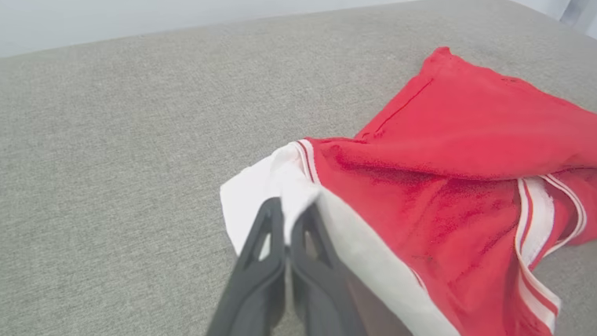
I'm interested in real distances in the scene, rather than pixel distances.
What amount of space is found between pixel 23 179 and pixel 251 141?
0.16 m

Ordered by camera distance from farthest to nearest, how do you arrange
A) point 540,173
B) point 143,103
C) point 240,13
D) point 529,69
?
1. point 240,13
2. point 529,69
3. point 143,103
4. point 540,173

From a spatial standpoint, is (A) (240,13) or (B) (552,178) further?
(A) (240,13)

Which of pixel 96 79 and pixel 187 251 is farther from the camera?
pixel 96 79

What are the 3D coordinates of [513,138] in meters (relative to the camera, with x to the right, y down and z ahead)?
(0.161, -0.022, 0.283)

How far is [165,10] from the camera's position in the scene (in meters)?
0.61

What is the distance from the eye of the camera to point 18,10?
0.52 metres

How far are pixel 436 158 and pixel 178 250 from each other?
0.18m

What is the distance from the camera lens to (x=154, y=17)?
60.6 centimetres

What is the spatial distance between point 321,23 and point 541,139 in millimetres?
302

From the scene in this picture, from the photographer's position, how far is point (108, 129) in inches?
11.83

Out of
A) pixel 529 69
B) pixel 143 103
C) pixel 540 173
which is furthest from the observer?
pixel 529 69

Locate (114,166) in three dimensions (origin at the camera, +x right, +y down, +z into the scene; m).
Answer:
(-0.130, -0.001, 0.272)

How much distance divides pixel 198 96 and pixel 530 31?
1.546 feet

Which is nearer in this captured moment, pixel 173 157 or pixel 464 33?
pixel 173 157

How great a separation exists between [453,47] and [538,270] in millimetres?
297

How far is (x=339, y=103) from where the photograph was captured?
1.139 feet

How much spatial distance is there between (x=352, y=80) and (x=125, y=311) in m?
0.28

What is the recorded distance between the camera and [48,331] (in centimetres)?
19.2

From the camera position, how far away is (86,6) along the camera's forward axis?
55.4 centimetres

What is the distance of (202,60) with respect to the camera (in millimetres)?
392

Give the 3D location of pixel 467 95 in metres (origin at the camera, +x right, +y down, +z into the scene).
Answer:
(0.158, -0.068, 0.356)

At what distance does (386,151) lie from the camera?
274mm
